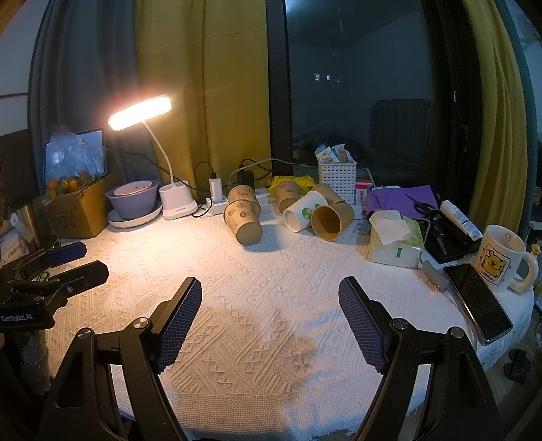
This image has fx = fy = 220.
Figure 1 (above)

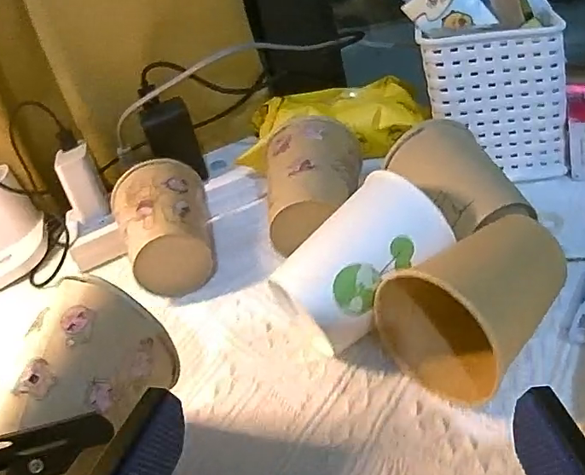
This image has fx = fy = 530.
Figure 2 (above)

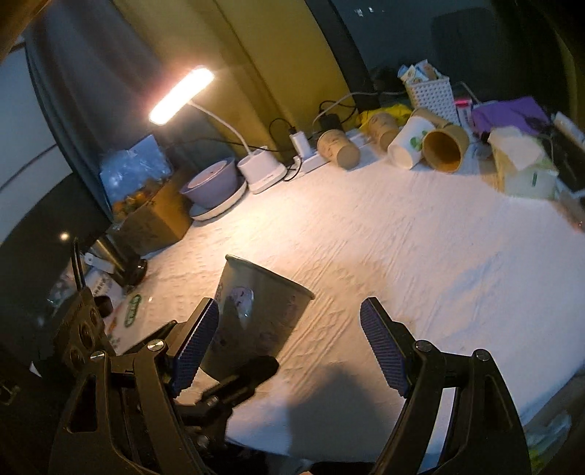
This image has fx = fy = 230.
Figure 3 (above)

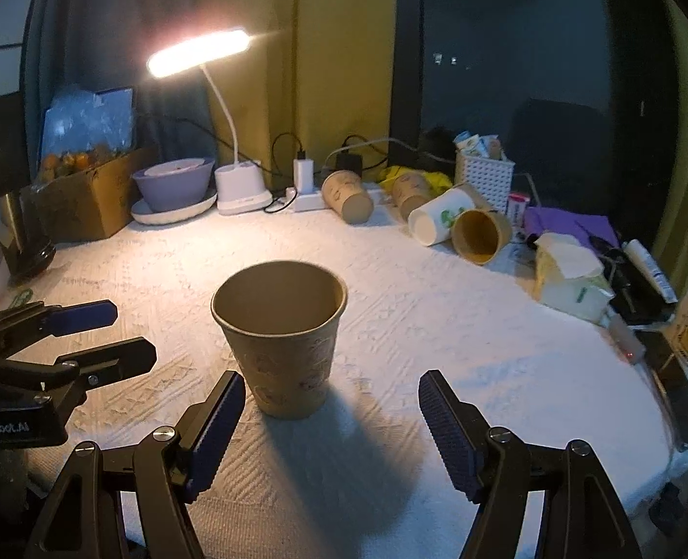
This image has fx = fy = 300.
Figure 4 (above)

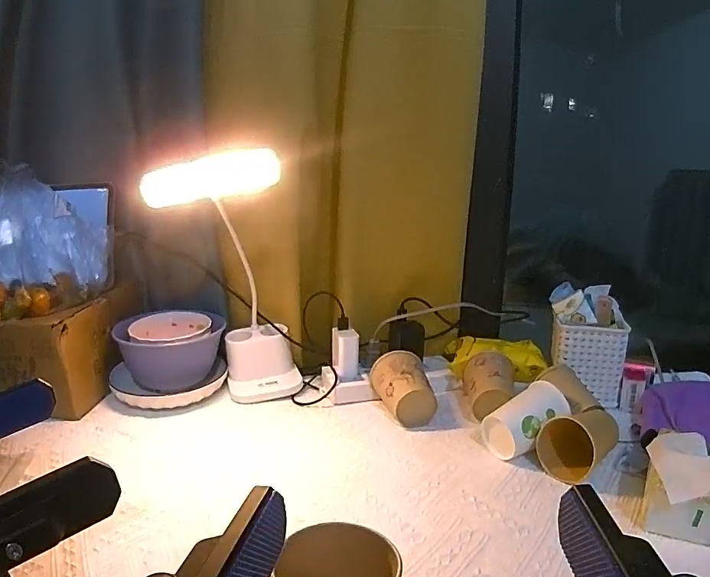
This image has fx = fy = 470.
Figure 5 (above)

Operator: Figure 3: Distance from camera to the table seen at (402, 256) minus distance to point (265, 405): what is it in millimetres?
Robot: 56mm.
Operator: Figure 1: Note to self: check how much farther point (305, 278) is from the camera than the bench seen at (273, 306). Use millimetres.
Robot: 49mm.
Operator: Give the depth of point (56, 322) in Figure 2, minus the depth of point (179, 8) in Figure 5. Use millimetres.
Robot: -330mm.
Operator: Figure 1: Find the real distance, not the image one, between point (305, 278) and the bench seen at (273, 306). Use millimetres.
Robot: 74mm.
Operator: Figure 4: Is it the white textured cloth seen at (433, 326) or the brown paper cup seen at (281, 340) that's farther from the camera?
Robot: The white textured cloth.
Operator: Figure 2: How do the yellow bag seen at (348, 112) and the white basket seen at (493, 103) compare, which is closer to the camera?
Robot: The white basket.
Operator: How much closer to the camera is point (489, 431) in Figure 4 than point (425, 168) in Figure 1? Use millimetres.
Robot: 754mm.
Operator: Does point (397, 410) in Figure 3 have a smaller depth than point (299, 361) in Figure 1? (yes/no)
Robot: Yes.
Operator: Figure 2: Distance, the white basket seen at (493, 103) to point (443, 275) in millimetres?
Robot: 179mm.
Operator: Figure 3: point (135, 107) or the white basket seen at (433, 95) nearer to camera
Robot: The white basket seen at (433, 95).
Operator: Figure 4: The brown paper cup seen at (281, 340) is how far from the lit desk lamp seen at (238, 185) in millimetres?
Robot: 468mm.
